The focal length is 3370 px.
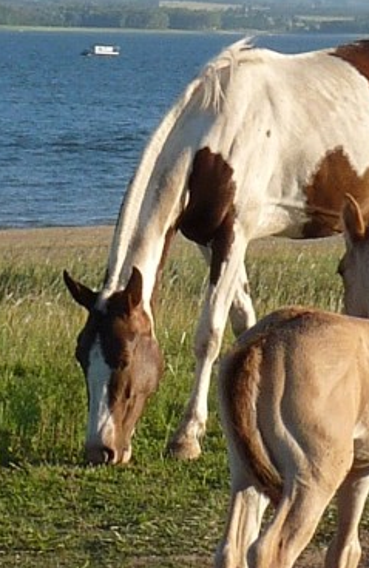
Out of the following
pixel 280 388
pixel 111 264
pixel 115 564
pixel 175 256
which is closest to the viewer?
pixel 280 388

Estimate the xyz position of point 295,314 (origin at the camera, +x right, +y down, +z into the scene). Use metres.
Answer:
(0.32, 0.09, 9.84)

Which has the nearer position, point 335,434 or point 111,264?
point 335,434

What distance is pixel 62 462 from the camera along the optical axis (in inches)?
663

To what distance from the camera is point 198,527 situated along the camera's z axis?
1516 centimetres

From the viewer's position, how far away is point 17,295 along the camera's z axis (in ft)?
100

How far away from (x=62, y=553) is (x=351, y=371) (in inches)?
194

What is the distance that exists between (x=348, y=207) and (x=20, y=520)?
14.4 feet

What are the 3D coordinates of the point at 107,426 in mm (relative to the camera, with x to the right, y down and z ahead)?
(-369, 683, 16120)

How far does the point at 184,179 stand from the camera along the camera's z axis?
17526mm

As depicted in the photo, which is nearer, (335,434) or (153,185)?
(335,434)

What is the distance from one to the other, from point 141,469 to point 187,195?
1.72 metres

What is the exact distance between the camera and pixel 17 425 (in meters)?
17.4

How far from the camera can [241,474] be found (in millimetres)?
9916

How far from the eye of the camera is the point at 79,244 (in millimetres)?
53263

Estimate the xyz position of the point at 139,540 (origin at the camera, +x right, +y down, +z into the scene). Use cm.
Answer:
(-20, 113, 1474)

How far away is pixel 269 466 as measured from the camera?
379 inches

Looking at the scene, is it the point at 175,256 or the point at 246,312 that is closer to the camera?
the point at 246,312

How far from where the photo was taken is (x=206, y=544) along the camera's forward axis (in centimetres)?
1470

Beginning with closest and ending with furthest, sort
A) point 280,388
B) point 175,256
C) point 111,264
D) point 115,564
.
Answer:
point 280,388 → point 115,564 → point 111,264 → point 175,256

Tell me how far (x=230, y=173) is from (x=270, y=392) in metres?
8.44

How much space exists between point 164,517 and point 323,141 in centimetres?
425

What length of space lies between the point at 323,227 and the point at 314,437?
992 cm
